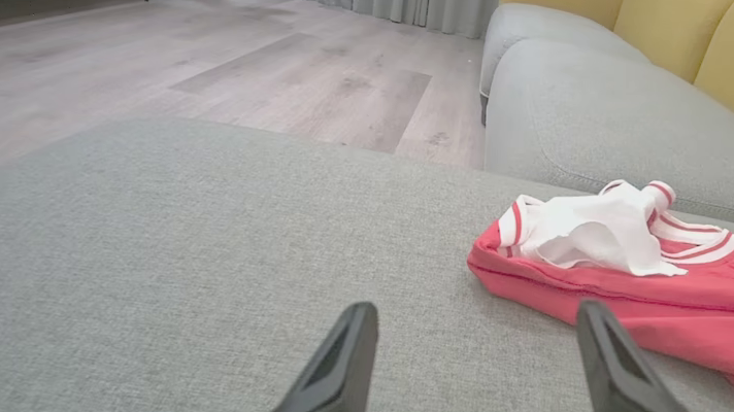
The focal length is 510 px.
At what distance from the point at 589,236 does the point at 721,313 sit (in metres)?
0.089

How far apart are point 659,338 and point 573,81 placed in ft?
2.769

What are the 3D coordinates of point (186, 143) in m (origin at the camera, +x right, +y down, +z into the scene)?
(-0.143, -0.048, 0.458)

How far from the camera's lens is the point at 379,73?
90.58 inches

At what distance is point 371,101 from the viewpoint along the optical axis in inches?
75.92

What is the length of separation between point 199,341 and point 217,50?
85.13 inches

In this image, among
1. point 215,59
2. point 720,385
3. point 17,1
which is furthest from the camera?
point 17,1

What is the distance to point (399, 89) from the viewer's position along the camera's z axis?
2141 mm

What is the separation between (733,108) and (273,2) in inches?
115.74

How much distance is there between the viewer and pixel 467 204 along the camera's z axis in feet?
1.270

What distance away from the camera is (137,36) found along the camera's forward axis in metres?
2.258

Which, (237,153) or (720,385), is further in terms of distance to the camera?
(237,153)

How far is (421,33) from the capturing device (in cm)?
341.0

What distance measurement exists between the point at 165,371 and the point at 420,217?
19.0 cm

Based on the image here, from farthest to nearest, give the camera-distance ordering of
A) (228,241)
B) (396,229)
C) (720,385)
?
(396,229)
(228,241)
(720,385)

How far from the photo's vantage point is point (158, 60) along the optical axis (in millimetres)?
2006

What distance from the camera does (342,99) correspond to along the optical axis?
189.7 cm

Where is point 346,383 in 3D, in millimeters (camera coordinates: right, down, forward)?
(-3, 29, 82)

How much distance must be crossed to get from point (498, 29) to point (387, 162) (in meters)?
1.705

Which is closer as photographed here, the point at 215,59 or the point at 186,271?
the point at 186,271

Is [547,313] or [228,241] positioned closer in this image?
[547,313]

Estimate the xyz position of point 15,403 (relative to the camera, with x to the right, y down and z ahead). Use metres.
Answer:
(-0.136, 0.078, 0.214)

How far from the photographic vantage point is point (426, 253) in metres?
0.315
